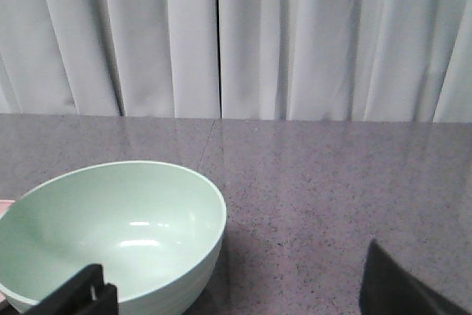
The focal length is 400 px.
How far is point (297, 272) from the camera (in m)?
0.42
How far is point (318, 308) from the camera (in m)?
0.38
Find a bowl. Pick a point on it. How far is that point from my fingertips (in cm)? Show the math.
Where the fingertips would meet: pixel (238, 290), depth ≈ 11.7 cm
Bowl: pixel (144, 219), depth ≈ 44.2 cm
Forward = object depth − fingertip depth = 44.2 − 11.7 = 32.5 cm
Right of the fingertips ≈ -9.5 cm
Down from the fingertips ≈ 1.2 cm
Distance = √(forward² + right² + down²) = √(32.5² + (-9.5)² + 1.2²) = 33.9 cm
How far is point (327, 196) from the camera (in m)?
0.54
